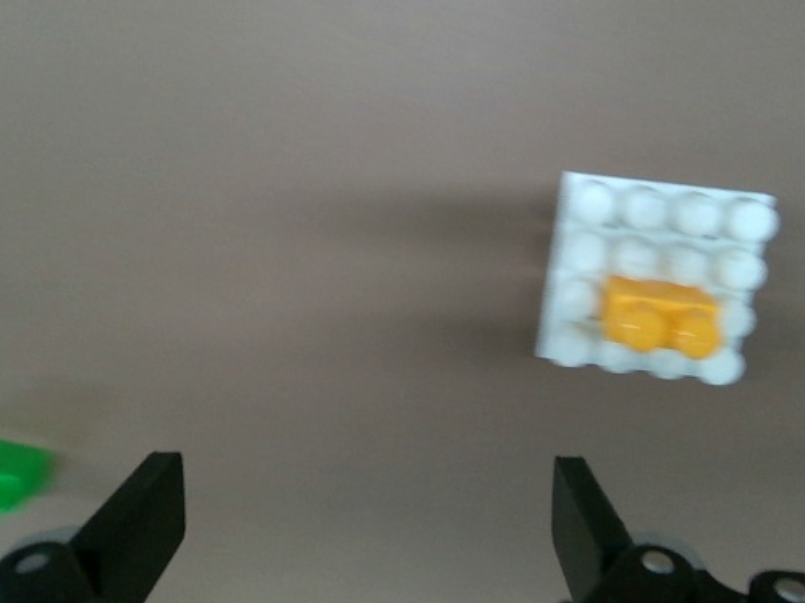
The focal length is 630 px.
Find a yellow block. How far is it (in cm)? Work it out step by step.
Pixel: (649, 314)
Edge pixels: (658, 347), (666, 281)
Span in the image = √((666 - 658)² + (347 - 281)²) = 66 px
True span ≈ 4.0 cm
Distance = focal length × true span / span in the image = 630 × 4.0 / 66 = 38.2 cm
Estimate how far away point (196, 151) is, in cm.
41.5
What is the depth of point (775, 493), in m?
0.444
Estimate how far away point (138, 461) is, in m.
0.490
